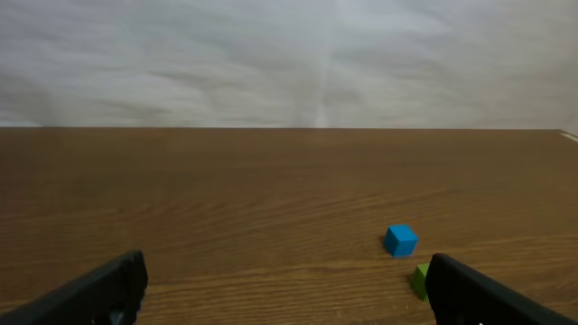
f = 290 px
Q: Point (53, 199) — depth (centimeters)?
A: Around 37.6 cm.
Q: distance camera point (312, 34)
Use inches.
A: It's 22.8 in away.
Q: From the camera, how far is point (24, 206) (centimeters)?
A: Maybe 36.0 cm.
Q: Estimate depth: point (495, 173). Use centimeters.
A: It's 57.7 cm away.
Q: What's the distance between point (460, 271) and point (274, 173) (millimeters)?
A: Approximately 416 mm.
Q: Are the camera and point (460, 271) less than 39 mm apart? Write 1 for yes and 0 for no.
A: 0
